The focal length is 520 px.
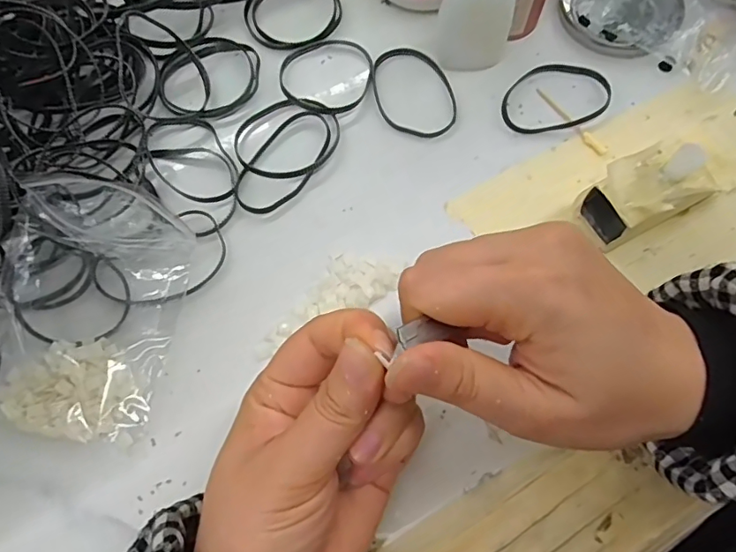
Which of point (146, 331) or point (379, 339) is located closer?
point (379, 339)

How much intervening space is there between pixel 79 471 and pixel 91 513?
2.1 centimetres

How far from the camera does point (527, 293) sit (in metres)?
0.17

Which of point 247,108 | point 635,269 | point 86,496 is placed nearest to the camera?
point 86,496

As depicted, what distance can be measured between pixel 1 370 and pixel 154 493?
0.336 feet

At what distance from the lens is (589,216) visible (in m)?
0.30

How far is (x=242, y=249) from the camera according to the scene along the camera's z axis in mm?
290

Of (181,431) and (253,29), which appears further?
(253,29)

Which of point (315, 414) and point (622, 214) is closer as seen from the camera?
point (315, 414)

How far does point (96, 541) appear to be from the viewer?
24.5 cm

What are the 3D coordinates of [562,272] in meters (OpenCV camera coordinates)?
(0.064, -0.001, 0.172)

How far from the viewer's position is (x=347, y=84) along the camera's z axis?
328 millimetres

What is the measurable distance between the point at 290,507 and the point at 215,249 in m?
0.16

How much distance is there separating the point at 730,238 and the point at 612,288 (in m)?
0.17

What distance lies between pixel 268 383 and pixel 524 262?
10.5 cm

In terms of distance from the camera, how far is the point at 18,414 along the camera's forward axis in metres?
0.26

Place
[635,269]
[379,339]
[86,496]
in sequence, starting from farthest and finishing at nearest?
[635,269] > [86,496] > [379,339]

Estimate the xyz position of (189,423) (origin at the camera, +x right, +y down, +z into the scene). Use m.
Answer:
(-0.090, 0.074, 0.262)

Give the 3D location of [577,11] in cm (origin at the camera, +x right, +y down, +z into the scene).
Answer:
(14.2, -18.0, 35.3)

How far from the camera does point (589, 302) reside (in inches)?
6.86

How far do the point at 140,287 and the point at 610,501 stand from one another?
0.846 feet

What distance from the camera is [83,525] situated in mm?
246

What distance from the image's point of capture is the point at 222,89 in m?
0.33
